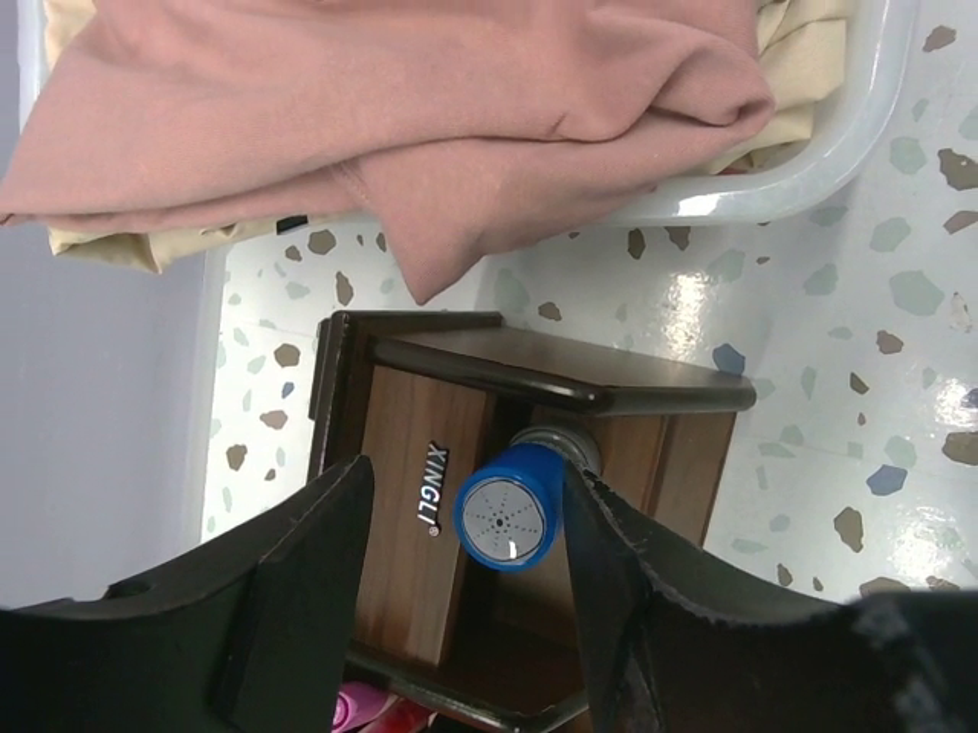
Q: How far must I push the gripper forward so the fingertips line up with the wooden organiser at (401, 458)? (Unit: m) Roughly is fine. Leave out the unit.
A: 0.02
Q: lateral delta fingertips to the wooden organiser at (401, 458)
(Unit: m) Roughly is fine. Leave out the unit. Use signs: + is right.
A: -0.02
